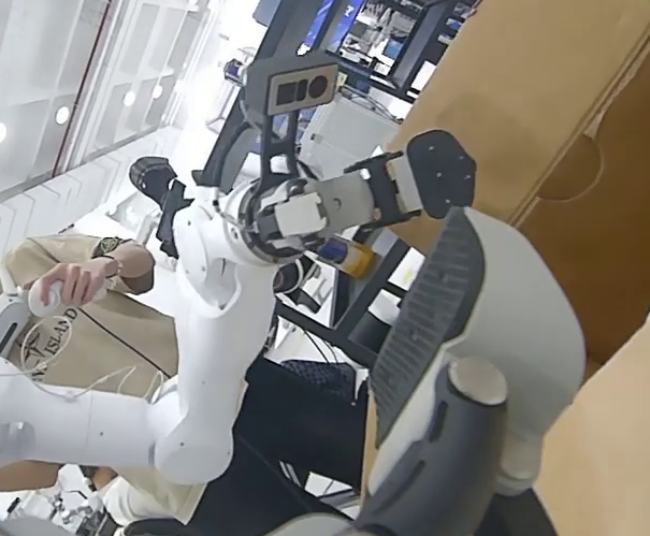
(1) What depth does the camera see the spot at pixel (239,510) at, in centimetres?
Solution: Around 95.3 cm.
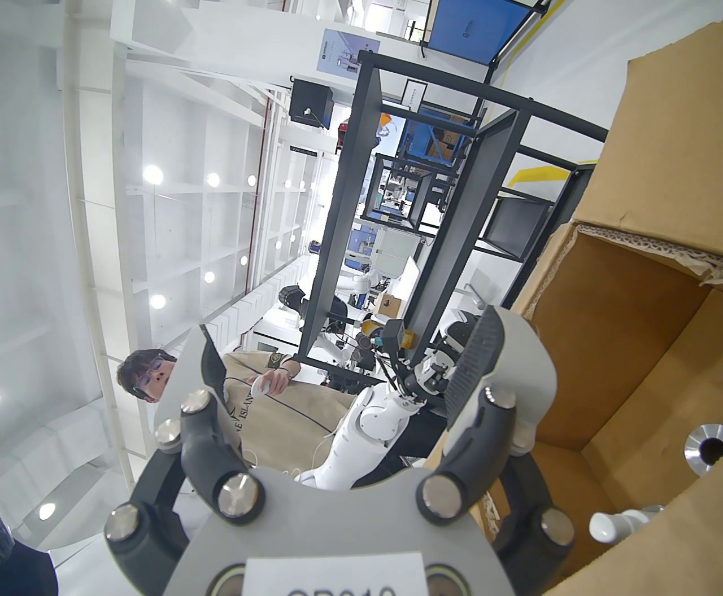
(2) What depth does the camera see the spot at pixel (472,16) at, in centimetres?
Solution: Around 227.0 cm.
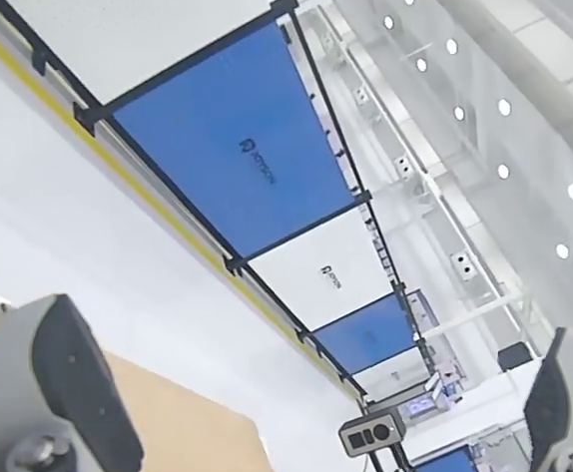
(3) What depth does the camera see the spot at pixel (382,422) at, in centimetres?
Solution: Around 47.3 cm.
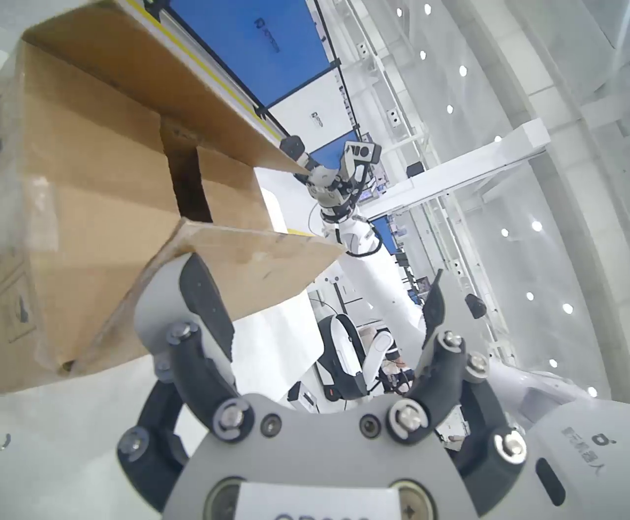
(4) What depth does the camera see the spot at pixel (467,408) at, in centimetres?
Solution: Around 7.2 cm.
